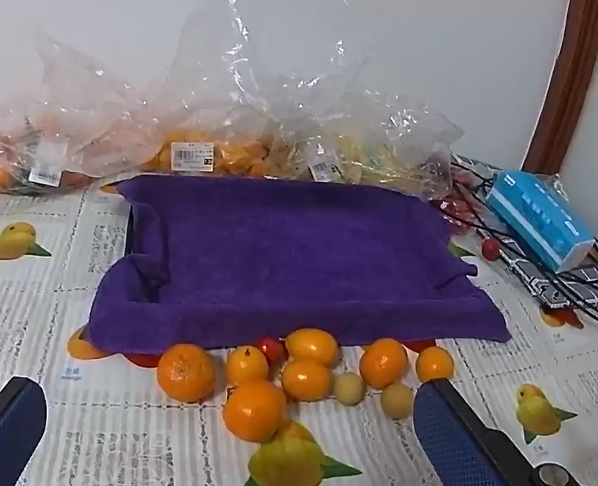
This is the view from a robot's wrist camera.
Q1. nearer the camera? the spot at (37, 302) or the spot at (97, 387)
A1. the spot at (97, 387)

Q2. Is the spot at (370, 413) less than 16 cm from the camera? Reply YES or NO.
A2. NO

Q3. By how much does the camera's distance to the spot at (459, 67) exceed its distance to the spot at (7, 19)? I need it in cm.
A3. 21.1 cm

Q4. From the spot at (370, 413), how far is the spot at (7, 19)? I need it in cm.
A4. 65.3 cm

